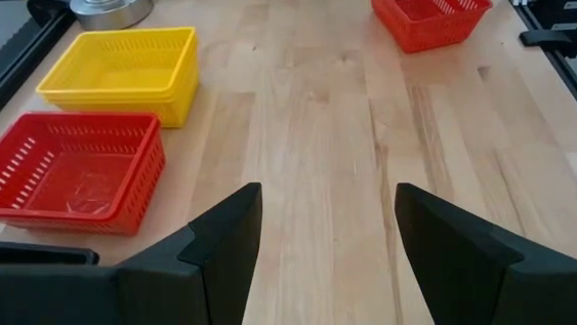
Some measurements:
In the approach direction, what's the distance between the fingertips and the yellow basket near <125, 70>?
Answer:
349 millimetres
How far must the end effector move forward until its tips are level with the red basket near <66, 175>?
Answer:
220 millimetres
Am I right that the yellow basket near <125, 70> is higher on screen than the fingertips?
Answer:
yes
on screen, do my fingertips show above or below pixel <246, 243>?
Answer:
above
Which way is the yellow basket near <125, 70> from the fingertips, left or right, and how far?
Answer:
238 millimetres to the left
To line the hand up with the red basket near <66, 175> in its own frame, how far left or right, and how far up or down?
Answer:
255 millimetres to the left, 96 millimetres down
